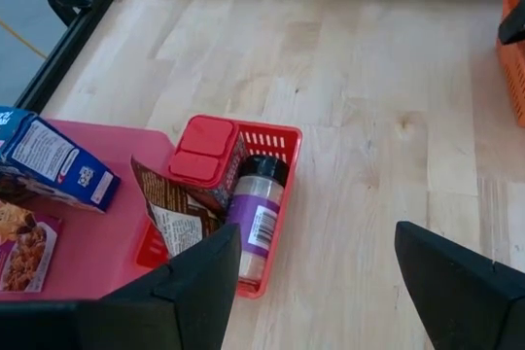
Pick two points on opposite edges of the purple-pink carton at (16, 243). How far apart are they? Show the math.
Physical size ≈ 7.7 cm
Endpoints: (15, 291), (17, 206)
Size in pixels = sqrt((17 - 15)^2 + (291 - 206)^2) = 85 px
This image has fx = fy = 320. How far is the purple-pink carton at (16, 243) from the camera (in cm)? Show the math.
Distance from the camera = focal length * physical size / size in pixels = 320 * 7.7 / 85 = 29.0 cm
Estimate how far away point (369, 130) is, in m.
0.35
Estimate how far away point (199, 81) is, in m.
0.41
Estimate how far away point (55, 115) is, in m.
0.41
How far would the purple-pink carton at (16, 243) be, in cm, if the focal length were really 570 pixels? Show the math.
Distance from the camera = focal length * physical size / size in pixels = 570 * 7.7 / 85 = 51.6 cm
